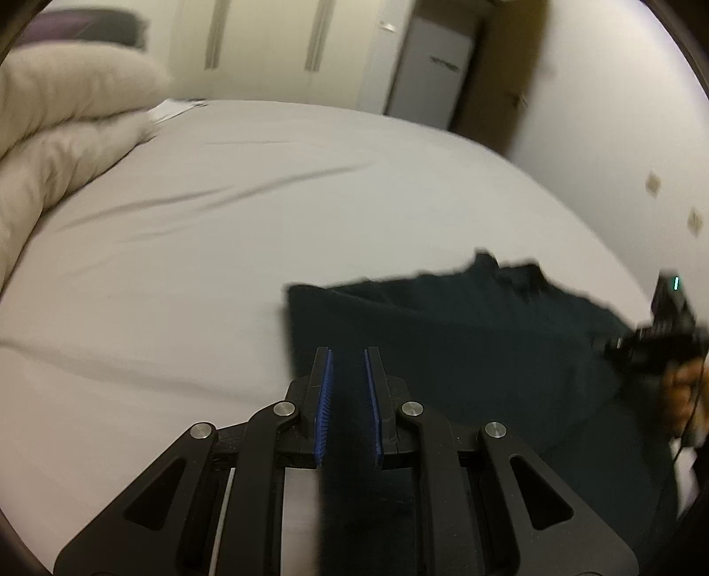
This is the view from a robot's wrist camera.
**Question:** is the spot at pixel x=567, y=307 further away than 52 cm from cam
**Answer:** No.

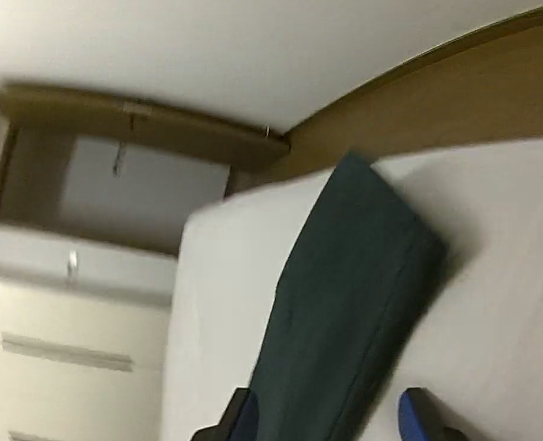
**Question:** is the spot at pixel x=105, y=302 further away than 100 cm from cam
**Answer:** Yes.

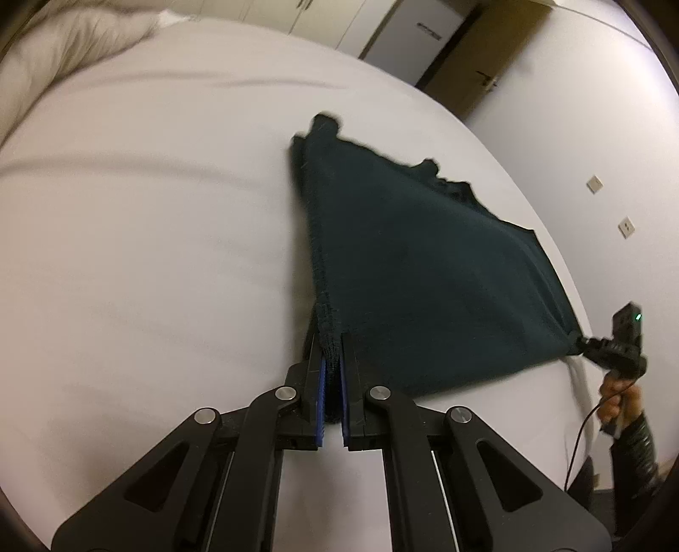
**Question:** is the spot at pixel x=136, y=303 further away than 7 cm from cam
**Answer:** Yes.

